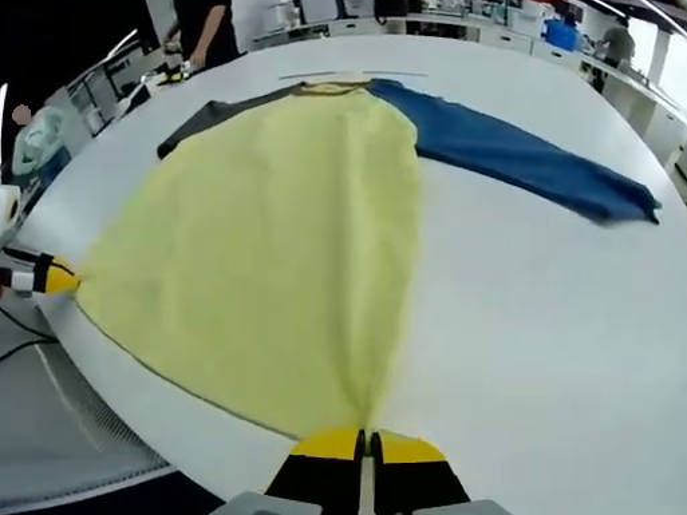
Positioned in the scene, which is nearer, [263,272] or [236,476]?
[236,476]

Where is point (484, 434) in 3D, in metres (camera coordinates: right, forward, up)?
(0.066, 0.102, -0.082)

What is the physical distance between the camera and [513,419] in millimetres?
102

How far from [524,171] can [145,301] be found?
1.070 feet

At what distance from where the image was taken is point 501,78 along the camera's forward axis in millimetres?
374

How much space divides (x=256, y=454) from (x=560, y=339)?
0.577 feet

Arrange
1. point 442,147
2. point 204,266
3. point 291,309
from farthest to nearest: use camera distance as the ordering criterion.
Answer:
point 442,147 > point 204,266 > point 291,309

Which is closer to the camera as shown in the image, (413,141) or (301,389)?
(301,389)

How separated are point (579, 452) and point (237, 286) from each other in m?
0.226

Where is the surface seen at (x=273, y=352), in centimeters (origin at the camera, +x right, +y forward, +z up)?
(-3.9, 14.5, -5.1)

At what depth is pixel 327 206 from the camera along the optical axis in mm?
196

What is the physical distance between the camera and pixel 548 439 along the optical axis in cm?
9.1

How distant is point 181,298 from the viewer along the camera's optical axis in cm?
17.7

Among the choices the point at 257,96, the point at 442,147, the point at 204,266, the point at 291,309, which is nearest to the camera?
the point at 291,309

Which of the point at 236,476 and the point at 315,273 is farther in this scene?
the point at 315,273

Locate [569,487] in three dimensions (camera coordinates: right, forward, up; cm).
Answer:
(11.5, 7.1, -11.3)

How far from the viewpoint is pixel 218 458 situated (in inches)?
4.54

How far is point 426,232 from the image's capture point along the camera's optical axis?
6.70 inches

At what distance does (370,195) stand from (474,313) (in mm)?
105

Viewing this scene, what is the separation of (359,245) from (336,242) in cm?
1.6

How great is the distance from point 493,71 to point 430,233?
47.2 cm

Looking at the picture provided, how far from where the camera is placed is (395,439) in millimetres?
83

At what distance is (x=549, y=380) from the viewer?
0.352ft
